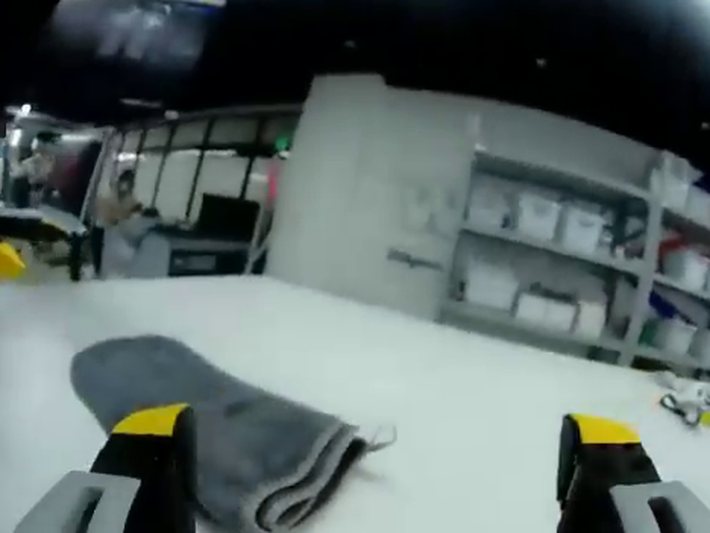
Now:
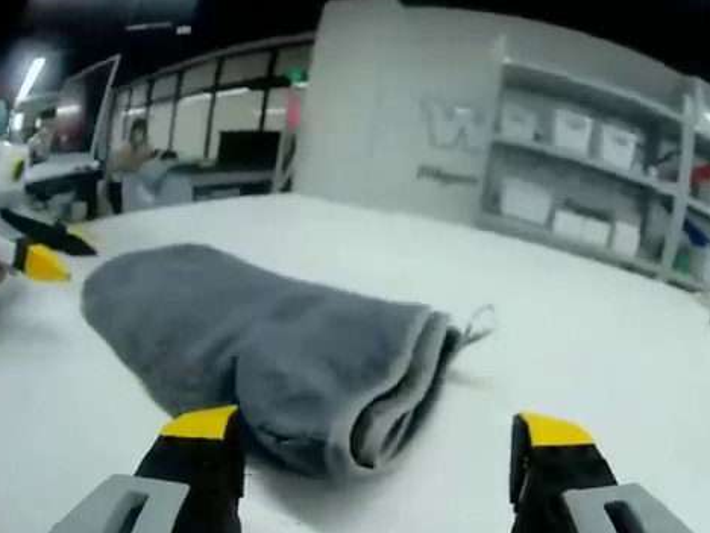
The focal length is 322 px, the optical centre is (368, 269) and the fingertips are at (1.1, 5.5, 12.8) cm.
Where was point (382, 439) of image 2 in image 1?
[278, 515]
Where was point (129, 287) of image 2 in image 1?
[109, 369]
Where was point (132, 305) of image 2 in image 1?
[112, 387]
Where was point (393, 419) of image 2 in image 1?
[288, 504]
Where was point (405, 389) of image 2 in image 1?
[306, 484]
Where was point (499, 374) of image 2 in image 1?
[401, 474]
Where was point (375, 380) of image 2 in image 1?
[286, 473]
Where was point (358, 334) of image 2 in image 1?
[283, 436]
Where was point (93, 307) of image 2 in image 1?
[80, 383]
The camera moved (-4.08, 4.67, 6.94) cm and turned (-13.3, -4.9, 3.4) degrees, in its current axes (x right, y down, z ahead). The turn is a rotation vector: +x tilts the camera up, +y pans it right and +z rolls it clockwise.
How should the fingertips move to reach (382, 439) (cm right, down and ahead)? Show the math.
In image 1: (278, 515)
Lens distortion: too large to triangulate
Estimated depth ≈ 12.5 cm
Right of the camera ≈ 0.6 cm
Down from the camera ≈ 7.3 cm
Offset = (right, down, depth) - fingertips = (0.6, 7.3, 12.5) - (1.1, 5.5, 12.8) = (-0.5, 1.8, -0.3) cm
Would closing now pinch that exact spot? maybe
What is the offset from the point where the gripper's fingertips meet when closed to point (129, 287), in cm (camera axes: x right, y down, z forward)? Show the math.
In image 1: (109, 369)
Lens distortion: too large to triangulate
Estimated depth ≈ 23.8 cm
Right of the camera ≈ -22.1 cm
Down from the camera ≈ 1.7 cm
Offset = (right, down, depth) - fingertips = (-22.1, 1.7, 23.8) - (1.1, 5.5, 12.8) = (-23.2, -3.8, 11.0) cm
Would closing now pinch that exact spot? no
